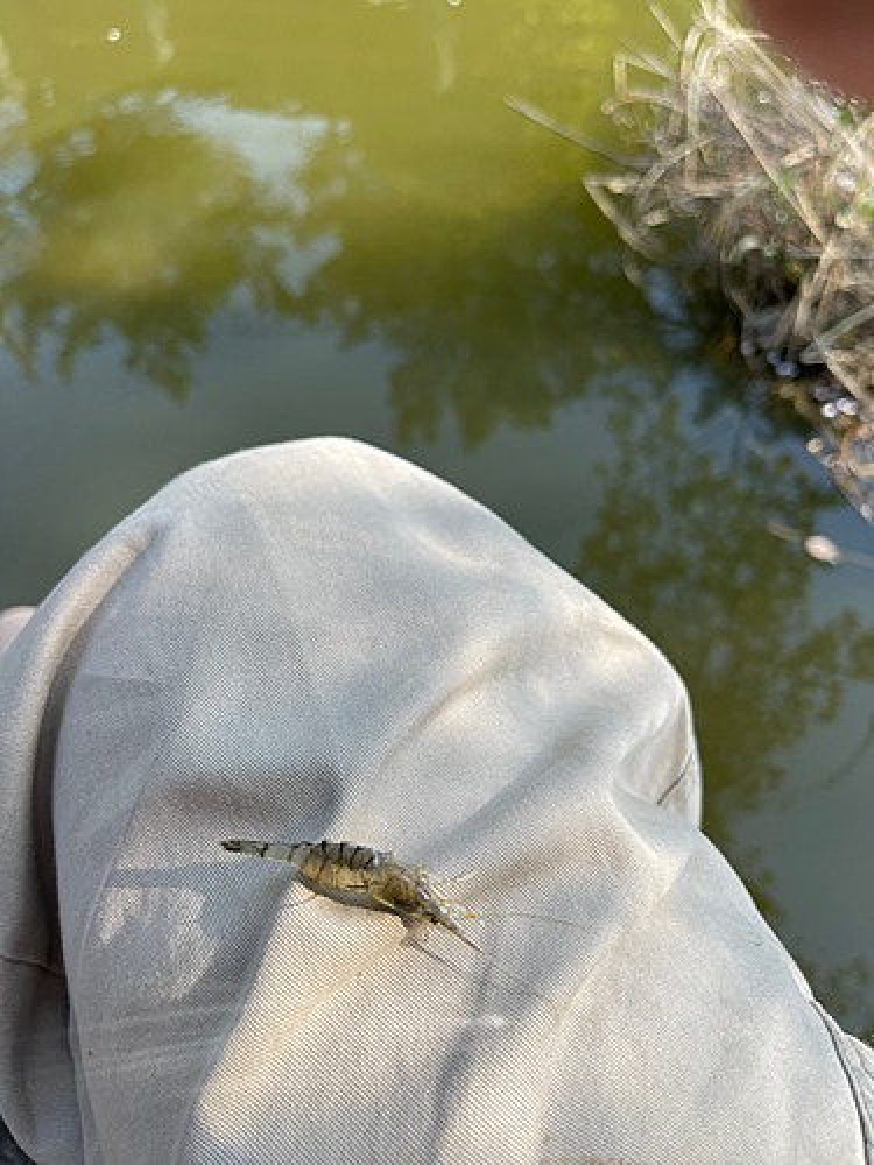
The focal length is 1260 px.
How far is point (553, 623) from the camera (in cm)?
33.1
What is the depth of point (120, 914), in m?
0.257
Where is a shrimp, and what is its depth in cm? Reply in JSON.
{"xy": [374, 884], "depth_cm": 25.3}
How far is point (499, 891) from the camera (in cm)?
26.9
